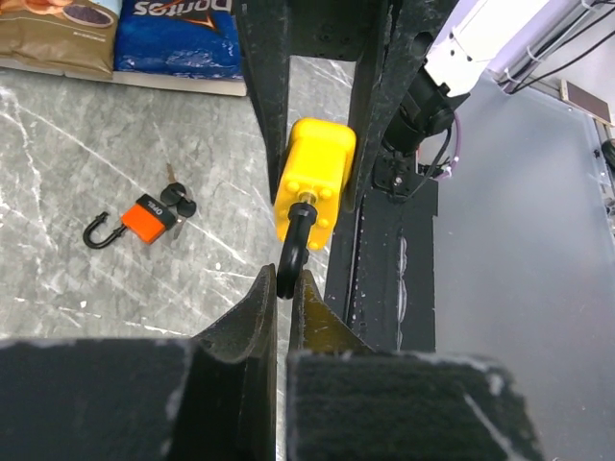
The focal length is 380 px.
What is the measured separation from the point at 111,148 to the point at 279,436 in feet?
1.563

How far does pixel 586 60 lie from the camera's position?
2.714ft

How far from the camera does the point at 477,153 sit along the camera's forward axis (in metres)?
0.662

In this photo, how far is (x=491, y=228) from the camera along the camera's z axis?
0.600m

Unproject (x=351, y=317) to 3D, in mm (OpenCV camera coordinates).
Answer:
(56, 105, 467)

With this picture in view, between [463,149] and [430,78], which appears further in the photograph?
[463,149]

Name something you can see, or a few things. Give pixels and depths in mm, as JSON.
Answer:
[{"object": "black shackle", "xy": [292, 253], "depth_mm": 132}]

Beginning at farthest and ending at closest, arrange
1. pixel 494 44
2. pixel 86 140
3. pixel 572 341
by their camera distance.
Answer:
pixel 572 341
pixel 86 140
pixel 494 44

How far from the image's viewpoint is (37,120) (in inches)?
17.51

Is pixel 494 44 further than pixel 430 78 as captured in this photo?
No

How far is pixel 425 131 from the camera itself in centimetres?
52.0

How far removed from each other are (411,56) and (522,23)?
0.358 metres

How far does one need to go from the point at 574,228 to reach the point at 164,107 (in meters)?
0.709

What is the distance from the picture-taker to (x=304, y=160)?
0.478ft

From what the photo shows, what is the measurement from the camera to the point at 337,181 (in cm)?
14.2

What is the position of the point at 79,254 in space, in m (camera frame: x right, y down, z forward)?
(-0.243, 0.024, 0.400)

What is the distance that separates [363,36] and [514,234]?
0.550 meters

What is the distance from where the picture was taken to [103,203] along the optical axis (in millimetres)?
429
